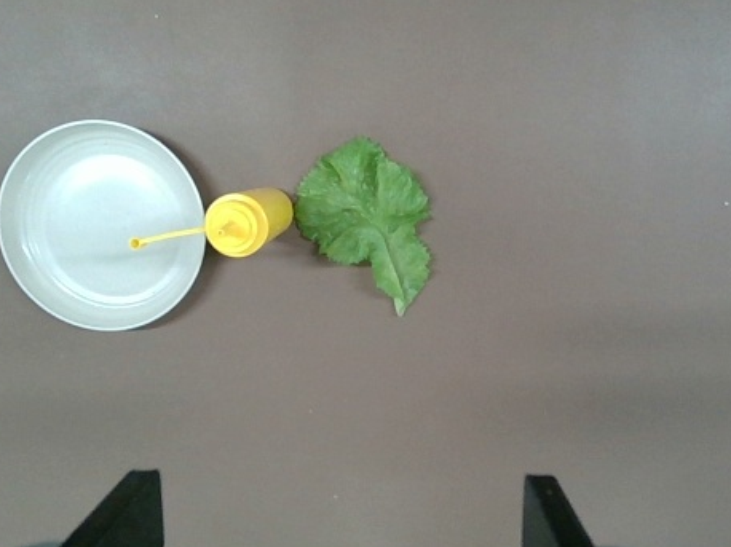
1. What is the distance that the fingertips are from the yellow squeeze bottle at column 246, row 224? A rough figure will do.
0.31 meters
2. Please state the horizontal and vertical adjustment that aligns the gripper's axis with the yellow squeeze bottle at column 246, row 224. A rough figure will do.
0.09 meters left; 0.06 meters up
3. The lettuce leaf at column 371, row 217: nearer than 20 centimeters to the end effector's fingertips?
no
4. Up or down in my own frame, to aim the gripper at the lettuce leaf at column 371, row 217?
up
